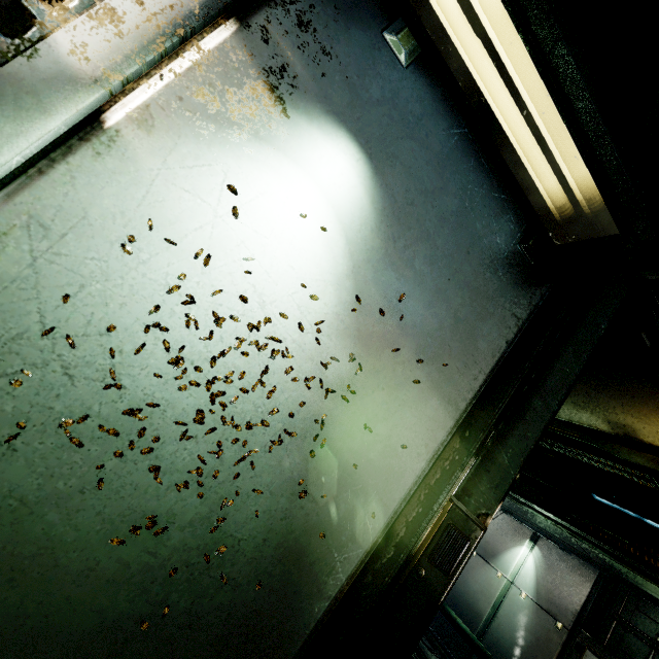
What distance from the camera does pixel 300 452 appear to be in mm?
1135

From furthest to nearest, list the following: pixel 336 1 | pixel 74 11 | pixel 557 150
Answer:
pixel 557 150, pixel 336 1, pixel 74 11

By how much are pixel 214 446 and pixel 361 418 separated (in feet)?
1.70

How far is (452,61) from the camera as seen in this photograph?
1232 millimetres

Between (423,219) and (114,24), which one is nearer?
(114,24)

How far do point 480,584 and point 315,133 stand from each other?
13.6 meters

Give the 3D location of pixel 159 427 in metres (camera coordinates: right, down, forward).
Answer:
(-0.50, 0.29, 0.96)

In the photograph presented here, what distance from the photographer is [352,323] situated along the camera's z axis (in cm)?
119

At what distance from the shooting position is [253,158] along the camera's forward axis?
3.37ft

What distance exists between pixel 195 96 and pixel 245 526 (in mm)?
1330

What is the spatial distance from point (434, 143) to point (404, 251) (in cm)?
45

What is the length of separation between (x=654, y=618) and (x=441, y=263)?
38.4 ft

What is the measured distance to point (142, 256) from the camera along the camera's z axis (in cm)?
92

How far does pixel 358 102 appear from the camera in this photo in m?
1.16

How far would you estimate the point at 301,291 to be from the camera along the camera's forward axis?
3.64ft

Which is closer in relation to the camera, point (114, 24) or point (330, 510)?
point (114, 24)

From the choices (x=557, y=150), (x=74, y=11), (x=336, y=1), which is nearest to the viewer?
(x=74, y=11)

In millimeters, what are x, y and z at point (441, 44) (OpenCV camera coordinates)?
(410, -1045, 1209)

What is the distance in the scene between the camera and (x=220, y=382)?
102 centimetres

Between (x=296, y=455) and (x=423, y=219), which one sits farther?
(x=423, y=219)

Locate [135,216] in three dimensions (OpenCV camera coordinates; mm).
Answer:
(-538, -313, 914)

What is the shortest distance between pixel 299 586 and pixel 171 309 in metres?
1.04

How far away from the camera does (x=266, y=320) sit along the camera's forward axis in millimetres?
957
